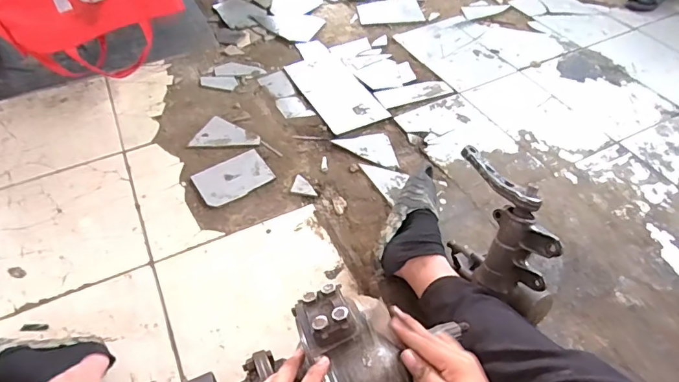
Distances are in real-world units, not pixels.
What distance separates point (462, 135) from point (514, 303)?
0.566 meters

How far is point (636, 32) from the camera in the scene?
1531 millimetres

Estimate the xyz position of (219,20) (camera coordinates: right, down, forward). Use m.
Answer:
(-0.414, -0.591, 1.565)

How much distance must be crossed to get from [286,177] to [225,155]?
0.595 feet

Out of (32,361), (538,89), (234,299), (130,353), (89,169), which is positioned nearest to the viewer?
(32,361)

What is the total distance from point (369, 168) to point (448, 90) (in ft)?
1.331

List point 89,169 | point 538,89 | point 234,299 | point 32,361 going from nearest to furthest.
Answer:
point 32,361 → point 234,299 → point 89,169 → point 538,89

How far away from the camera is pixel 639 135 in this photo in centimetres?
126.1

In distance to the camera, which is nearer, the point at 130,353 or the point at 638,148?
the point at 130,353

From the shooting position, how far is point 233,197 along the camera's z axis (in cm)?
112.6

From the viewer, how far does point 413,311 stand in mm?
902

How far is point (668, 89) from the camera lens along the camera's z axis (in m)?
1.371

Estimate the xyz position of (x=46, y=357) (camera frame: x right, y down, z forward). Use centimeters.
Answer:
(-51.9, 29.6, 80.0)

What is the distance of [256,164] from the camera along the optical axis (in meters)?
1.184

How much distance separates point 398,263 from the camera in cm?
92.7

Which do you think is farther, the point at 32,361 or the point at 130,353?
the point at 130,353

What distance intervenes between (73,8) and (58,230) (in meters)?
0.547

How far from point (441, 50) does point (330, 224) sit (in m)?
0.790

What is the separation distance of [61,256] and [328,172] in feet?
2.132

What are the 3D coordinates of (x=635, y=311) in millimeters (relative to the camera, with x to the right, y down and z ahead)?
(614, 249, 935)

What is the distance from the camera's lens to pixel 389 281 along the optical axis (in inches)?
37.76

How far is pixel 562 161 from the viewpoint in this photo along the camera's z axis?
1.211 meters

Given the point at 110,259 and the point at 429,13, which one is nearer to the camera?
the point at 110,259
